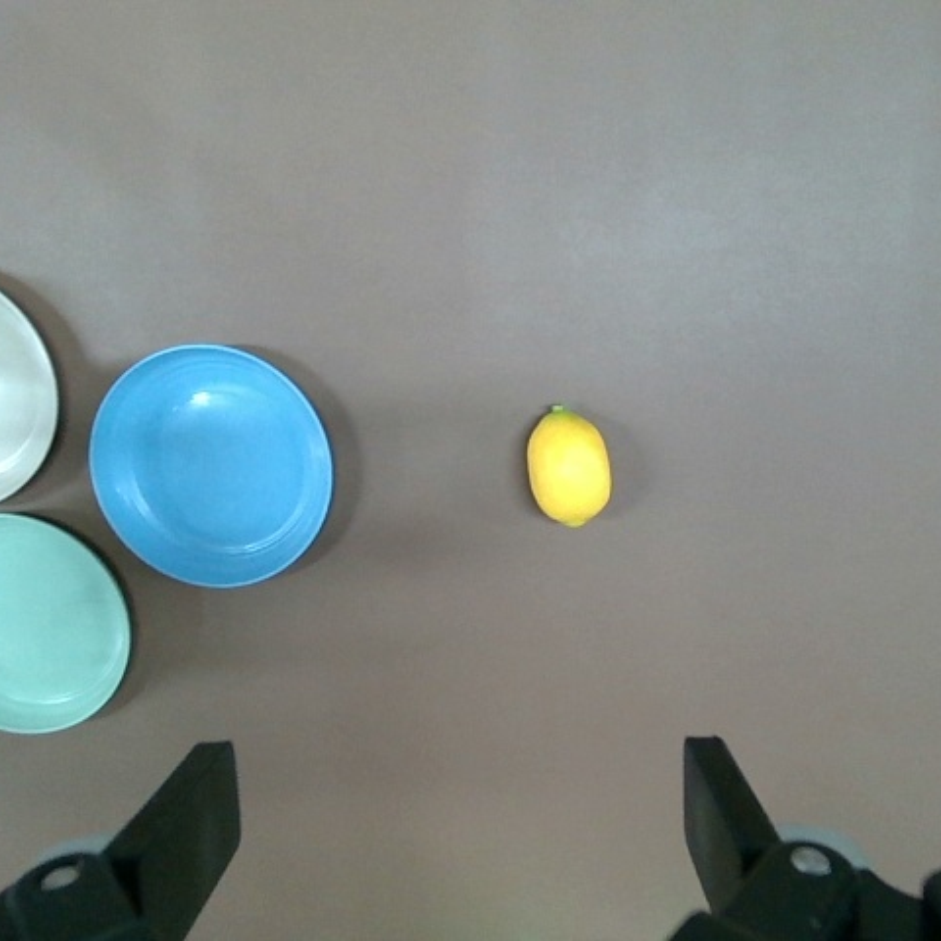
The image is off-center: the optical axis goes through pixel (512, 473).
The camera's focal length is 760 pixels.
- What is the camera-relative position of the lemon, in cm, with the axes x right, y down, z forward?
= (3.9, -1.6, 54.5)
